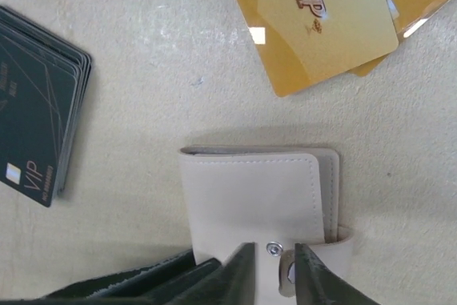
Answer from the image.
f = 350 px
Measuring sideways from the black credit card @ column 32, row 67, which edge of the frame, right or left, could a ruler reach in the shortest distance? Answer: Left.
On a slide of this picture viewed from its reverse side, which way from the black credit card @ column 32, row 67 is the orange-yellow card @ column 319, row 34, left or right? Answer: Left.
